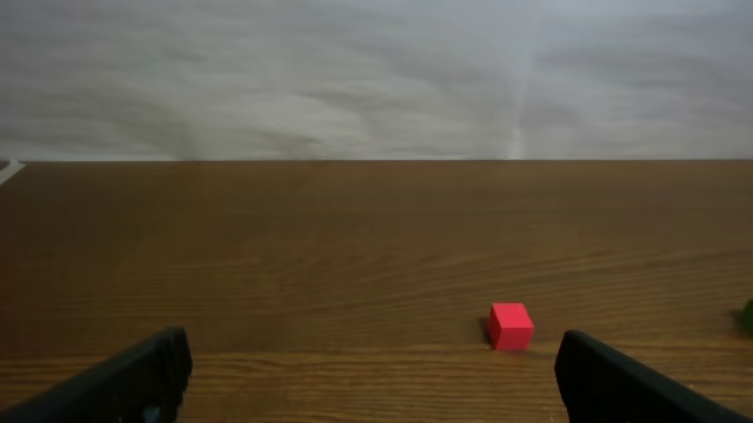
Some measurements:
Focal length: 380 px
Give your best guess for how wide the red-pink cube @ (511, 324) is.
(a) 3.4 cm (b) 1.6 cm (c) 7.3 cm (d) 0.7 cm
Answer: a
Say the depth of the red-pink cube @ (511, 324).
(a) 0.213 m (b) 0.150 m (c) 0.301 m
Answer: c
